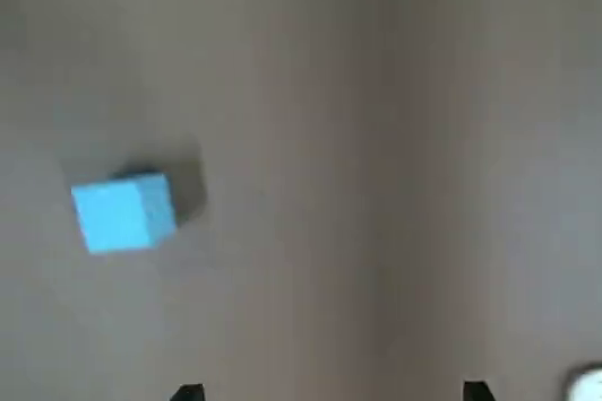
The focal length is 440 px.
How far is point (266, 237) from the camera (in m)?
0.44
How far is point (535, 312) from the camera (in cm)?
46.4
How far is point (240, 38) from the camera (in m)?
0.39
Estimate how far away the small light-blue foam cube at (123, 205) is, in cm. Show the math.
Real span ≈ 6.0 cm
Edges: (119, 179), (131, 250)
Span in pixels = √((131 - 119)² + (250 - 179)²) = 72 px
Depth = focal length · real span / span in pixels = 440 · 6.0 / 72 = 36.7 cm
